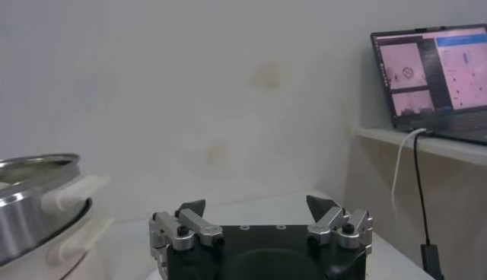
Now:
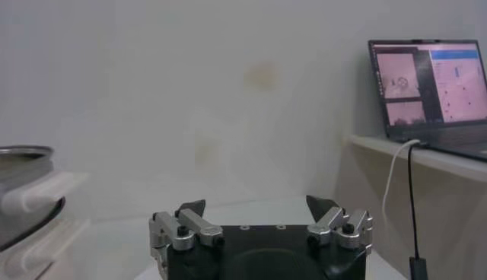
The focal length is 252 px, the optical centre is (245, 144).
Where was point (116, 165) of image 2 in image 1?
[134, 168]
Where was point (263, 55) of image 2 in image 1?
[267, 56]
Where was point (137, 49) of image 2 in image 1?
[147, 59]
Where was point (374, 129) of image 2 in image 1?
[381, 121]
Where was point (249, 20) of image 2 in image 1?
[252, 22]
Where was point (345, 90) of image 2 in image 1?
[350, 83]
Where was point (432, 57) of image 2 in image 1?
[438, 45]
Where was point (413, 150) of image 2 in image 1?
[419, 139]
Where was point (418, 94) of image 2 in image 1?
[424, 83]
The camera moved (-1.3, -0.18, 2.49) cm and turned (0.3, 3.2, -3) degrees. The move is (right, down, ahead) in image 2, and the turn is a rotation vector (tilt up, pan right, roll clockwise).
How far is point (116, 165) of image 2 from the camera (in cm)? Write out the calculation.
Match in image 1: (134, 168)
Lens distortion: small
With the camera's turn undone = (134, 168) rotated by (-0.3, -3.2, 3) degrees = (116, 164)
Disparity in y = 164 - 165 = -1 px, too small to triangulate
Estimated depth ≈ 57.8 cm
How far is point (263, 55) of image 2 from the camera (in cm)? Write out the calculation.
Match in image 1: (267, 56)
Lens distortion: small
With the camera's turn undone = (267, 56) rotated by (-0.3, -3.2, 3) degrees = (257, 59)
Disparity in x = 257 - 263 = -6 px, too small to triangulate
Estimated depth ≈ 61.3 cm
